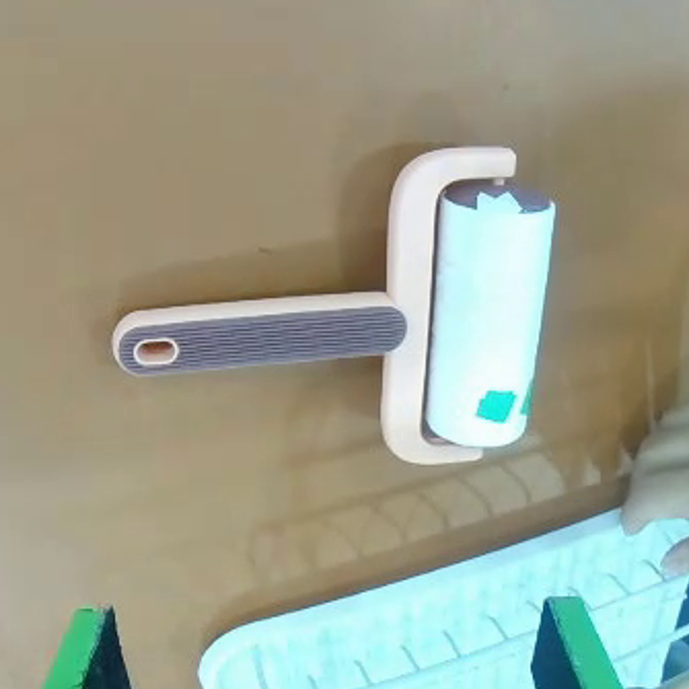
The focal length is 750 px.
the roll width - 5 centimeters
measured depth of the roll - 27 centimeters
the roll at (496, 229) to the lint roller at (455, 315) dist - 4 centimeters
